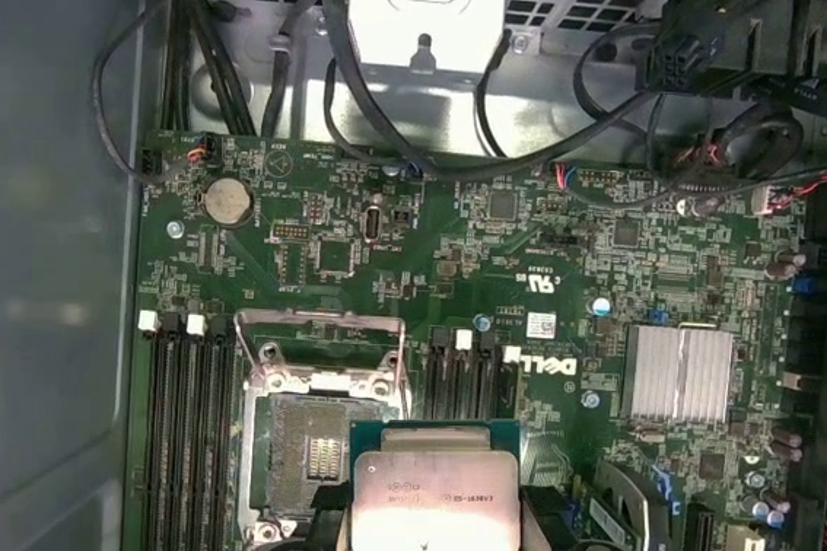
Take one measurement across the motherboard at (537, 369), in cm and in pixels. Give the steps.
True size: about 30.2 cm
Endpoints: (132, 353), (781, 379)
Size in the image = sqrt((781 - 132)^2 + (379 - 353)^2) = 650 px
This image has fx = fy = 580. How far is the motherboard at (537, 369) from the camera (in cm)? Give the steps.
Distance from the camera = focal length * true size / size in the image = 580 * 30.2 / 650 = 26.9 cm
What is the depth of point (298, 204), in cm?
26.2
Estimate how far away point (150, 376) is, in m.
0.259
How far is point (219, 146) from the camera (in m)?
0.260
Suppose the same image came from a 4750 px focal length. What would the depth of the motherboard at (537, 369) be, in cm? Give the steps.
Distance from the camera = focal length * true size / size in the image = 4750 * 30.2 / 650 = 220.7 cm
